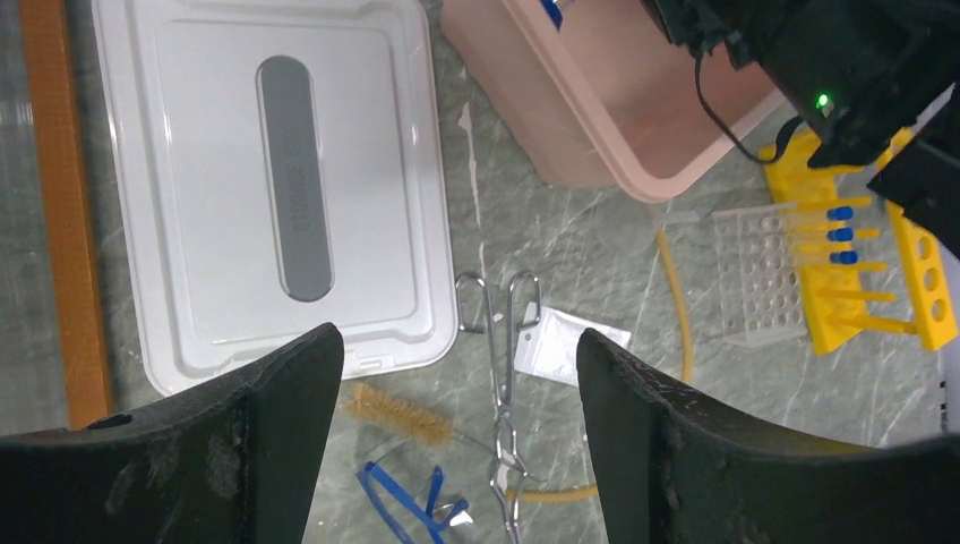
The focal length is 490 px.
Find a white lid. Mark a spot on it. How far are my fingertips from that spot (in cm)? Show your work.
Where the fingertips would meet: at (458, 332), depth ≈ 14.9 cm
White lid: at (268, 93), depth ≈ 33.5 cm
Forward = object depth - fingertip depth = 33.5 - 14.9 = 18.6 cm
Right of the fingertips ≈ -13.9 cm
Down from the fingertips ≈ -14.3 cm
Distance = sqrt(forward^2 + right^2 + down^2) = sqrt(18.6^2 + (-13.9)^2 + (-14.3)^2) = 27.3 cm
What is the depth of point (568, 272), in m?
0.432
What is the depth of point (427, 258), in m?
0.377
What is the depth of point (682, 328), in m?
0.474
